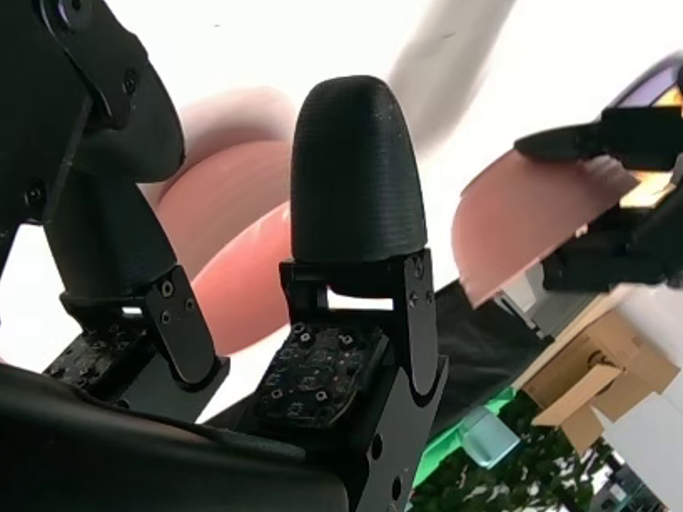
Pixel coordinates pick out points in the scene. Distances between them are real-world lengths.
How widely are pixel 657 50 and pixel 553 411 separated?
1.756m

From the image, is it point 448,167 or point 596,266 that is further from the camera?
point 448,167

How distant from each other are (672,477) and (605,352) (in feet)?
1.994

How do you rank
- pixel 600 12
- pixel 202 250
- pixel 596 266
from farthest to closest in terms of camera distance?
pixel 600 12
pixel 596 266
pixel 202 250

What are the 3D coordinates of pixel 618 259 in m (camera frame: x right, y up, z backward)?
(0.142, -0.002, -0.334)

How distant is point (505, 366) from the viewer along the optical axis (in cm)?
114.8

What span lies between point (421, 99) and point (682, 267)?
19.9 cm

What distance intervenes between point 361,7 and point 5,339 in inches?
9.37

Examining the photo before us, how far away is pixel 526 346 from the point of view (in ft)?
3.914

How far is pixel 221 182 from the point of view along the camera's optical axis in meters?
0.311

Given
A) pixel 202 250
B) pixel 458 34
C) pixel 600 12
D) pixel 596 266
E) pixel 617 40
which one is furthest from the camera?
pixel 617 40

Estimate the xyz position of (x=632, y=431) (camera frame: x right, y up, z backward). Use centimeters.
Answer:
(107.9, -65.0, -235.2)

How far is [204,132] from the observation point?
0.314 meters

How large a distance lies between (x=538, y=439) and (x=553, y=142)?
3.759 metres

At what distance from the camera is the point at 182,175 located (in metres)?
0.326

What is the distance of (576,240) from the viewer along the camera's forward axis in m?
0.355

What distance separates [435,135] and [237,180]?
0.731 ft

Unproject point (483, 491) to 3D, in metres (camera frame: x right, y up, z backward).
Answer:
(0.853, -1.415, -3.823)

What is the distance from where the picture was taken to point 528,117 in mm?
587

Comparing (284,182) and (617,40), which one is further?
(617,40)

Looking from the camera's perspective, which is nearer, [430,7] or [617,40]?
[430,7]

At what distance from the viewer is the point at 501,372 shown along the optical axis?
1141 millimetres

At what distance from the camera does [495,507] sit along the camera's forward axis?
3829mm
